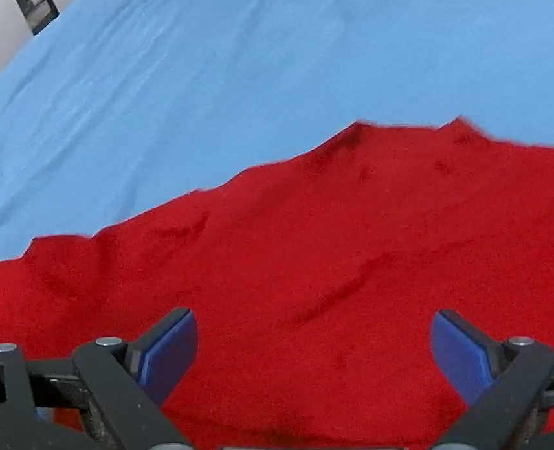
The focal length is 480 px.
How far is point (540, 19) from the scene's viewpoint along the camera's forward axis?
450 mm

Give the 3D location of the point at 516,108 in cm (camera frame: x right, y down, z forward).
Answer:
(20.1, -9.9, 36.4)

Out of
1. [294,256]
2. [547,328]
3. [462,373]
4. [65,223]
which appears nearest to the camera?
[462,373]

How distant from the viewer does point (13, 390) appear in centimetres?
7.3

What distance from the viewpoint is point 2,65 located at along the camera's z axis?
2.524ft

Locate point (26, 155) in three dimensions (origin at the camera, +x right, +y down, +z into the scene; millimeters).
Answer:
(-285, -76, 493)

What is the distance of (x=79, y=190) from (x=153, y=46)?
0.261 metres

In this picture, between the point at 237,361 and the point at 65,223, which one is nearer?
the point at 237,361

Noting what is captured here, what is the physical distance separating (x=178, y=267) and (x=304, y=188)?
10.9 centimetres

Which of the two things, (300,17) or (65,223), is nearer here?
(65,223)

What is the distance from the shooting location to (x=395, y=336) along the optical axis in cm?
26.1

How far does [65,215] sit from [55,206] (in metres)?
0.021

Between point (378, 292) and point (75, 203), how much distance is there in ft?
0.943

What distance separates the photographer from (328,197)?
1.130 ft

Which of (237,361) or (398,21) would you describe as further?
(398,21)

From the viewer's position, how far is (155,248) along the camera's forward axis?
1.160ft

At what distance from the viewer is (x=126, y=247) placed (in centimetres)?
36.1

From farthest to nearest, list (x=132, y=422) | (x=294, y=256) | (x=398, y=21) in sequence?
(x=398, y=21) > (x=294, y=256) > (x=132, y=422)

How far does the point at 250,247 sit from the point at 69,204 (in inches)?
7.76

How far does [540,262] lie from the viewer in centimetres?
26.4

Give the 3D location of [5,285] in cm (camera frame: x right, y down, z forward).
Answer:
(-23.4, 5.2, 36.6)

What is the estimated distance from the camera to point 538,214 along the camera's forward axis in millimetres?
287

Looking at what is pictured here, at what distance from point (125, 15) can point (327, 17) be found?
1.133 feet
